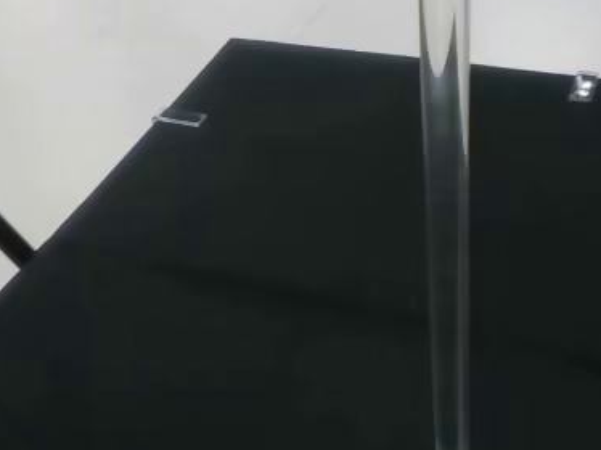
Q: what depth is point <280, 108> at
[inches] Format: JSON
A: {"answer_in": 34.4}
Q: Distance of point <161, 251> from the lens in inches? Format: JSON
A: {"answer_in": 28.5}
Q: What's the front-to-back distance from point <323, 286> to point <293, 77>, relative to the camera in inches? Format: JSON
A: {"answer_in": 9.0}
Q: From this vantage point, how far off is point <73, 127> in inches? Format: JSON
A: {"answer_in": 85.0}
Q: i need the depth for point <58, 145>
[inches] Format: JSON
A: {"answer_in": 83.0}
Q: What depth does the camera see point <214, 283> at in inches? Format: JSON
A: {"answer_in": 27.3}
